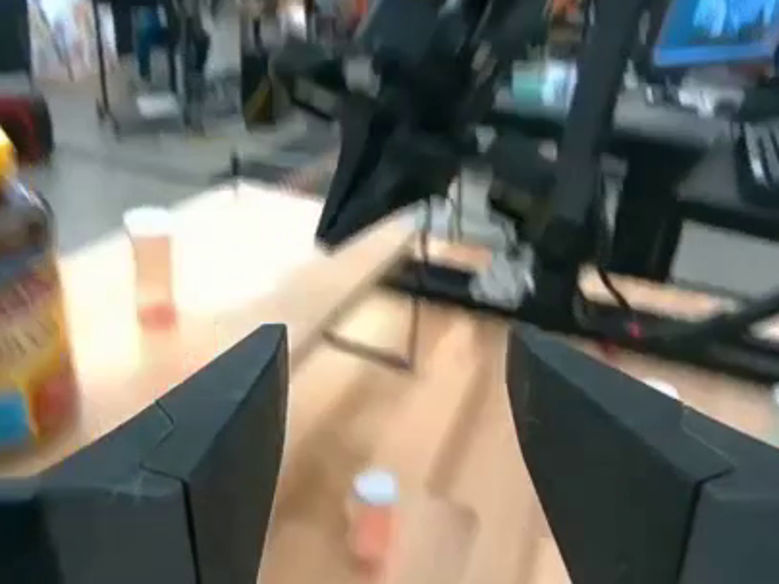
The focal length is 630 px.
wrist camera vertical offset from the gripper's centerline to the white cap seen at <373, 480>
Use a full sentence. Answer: Relative to where the jaws point in the wrist view, the white cap seen at <373, 480> is 211 millimeters down.
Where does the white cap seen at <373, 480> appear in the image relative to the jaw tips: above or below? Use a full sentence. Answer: The white cap seen at <373, 480> appears below the jaw tips in the image.
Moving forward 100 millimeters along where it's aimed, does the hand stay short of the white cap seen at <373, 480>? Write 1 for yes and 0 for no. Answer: 1
